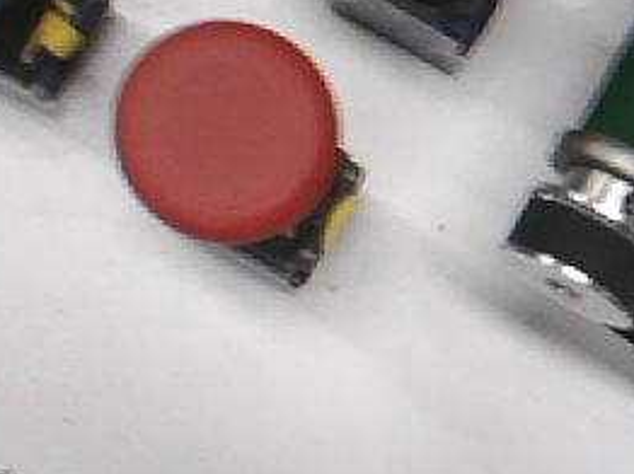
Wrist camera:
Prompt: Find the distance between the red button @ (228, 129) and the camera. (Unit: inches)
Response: 7.9

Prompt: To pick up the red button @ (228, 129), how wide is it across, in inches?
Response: 1.5

